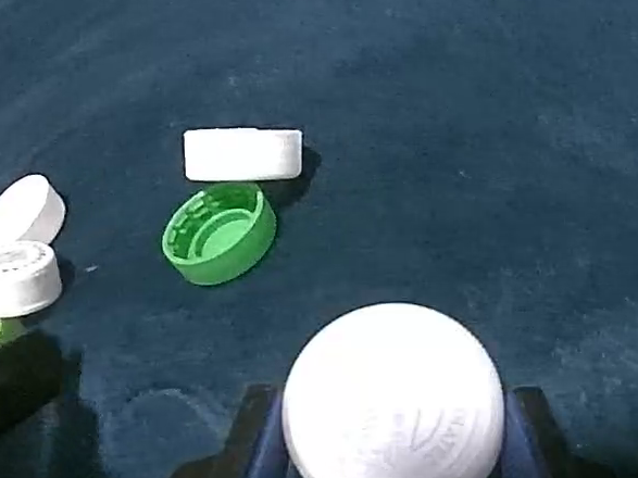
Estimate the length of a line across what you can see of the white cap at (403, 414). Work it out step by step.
Physical size ~ 3.8 cm
Edge pixels: (283, 414), (503, 414)
Size in the image = 503 - 283 = 220 px
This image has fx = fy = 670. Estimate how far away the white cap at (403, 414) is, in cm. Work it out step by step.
Distance = focal length * physical size / size in the image = 670 * 3.8 / 220 = 11.6 cm
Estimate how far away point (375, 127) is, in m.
0.182
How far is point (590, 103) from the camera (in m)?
0.162
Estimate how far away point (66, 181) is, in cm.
21.9
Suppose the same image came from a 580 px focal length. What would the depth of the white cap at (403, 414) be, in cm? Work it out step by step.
Distance = focal length * physical size / size in the image = 580 * 3.8 / 220 = 10.0 cm
